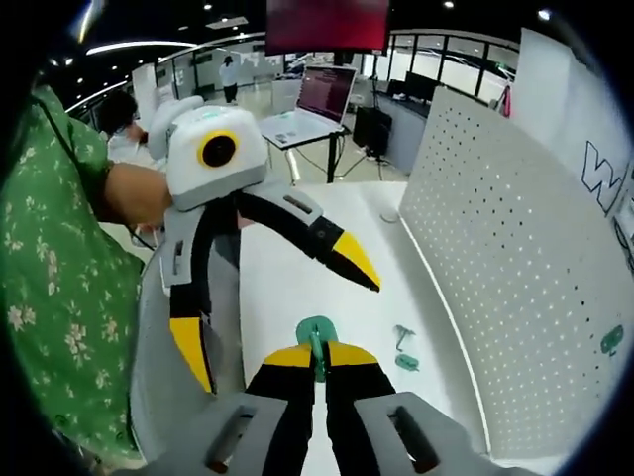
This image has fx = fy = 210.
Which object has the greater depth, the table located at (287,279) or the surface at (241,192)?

Looks like the table located at (287,279).

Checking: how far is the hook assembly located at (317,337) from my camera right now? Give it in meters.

Close to 0.116 meters.

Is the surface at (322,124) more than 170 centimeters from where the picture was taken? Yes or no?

no

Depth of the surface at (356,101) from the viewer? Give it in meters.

It's about 3.817 meters away.

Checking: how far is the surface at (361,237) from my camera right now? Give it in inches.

That's 20.0 inches.

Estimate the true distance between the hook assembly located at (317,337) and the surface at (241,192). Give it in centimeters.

I get 11.9 centimeters.

